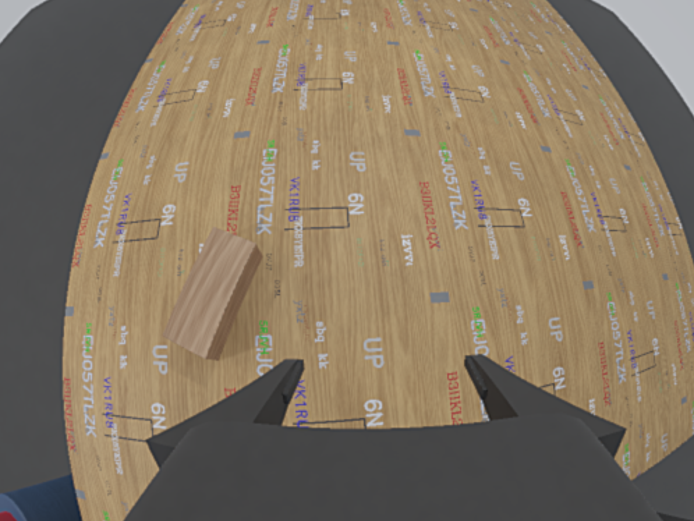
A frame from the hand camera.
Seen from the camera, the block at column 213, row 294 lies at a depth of 9.6 inches.
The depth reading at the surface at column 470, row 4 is 19.9 inches.
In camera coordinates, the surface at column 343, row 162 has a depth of 13.1 inches.
